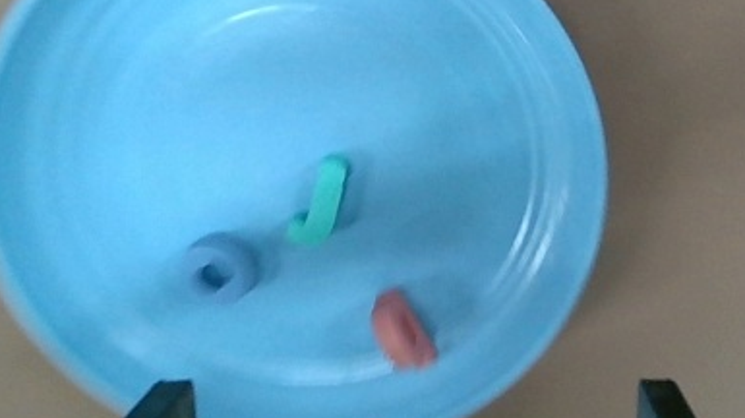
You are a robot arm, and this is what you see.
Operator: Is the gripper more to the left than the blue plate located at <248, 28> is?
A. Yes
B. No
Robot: B.
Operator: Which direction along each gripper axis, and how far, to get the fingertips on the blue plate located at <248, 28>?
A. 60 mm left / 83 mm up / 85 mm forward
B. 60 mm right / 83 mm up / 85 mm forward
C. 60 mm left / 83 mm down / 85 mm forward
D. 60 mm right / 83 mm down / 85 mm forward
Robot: A.
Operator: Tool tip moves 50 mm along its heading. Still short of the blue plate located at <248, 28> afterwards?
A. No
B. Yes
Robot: B.
